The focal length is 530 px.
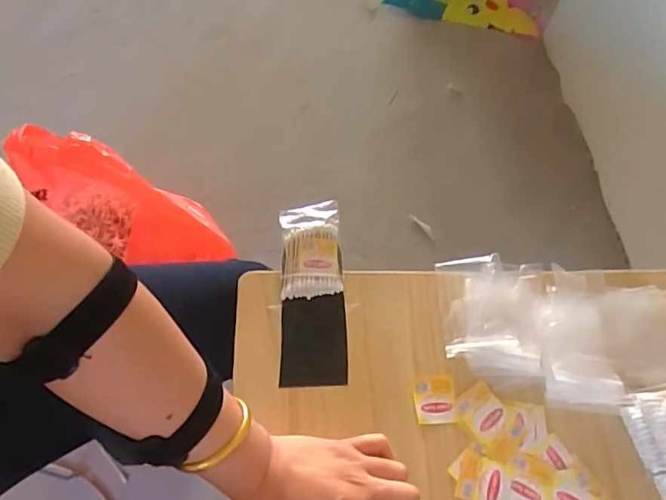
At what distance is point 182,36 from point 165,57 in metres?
0.073

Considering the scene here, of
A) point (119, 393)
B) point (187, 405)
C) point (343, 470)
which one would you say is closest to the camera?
point (119, 393)

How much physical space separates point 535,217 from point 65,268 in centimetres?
111.1

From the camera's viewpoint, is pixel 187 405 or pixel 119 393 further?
pixel 187 405

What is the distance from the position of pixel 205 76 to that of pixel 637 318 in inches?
48.10

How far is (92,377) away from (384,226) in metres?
0.943

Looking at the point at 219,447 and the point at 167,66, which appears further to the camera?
the point at 167,66

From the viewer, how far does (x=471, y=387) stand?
490 mm

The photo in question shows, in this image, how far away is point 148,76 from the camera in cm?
145.3

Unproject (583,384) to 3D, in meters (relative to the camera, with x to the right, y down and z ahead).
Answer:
(0.223, 0.120, 0.479)

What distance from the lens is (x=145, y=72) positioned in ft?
4.791

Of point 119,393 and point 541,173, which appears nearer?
point 119,393

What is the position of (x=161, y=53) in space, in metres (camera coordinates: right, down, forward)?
(-0.467, -0.536, 1.418)

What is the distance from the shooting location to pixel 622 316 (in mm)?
533

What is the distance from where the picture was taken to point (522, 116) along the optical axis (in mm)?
1298

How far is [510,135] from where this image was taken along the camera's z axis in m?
1.278

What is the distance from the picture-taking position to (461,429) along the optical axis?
1.547 feet

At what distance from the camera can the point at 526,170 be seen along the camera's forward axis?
1233 millimetres

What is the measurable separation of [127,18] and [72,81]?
1.014ft

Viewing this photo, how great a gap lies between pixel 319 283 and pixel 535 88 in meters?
1.080

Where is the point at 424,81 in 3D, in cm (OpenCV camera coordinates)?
(23.2, -42.7, 135.1)

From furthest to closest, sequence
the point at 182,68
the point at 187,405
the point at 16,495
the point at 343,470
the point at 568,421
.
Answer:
the point at 182,68 > the point at 16,495 > the point at 568,421 > the point at 343,470 > the point at 187,405

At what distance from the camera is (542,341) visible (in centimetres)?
50.2
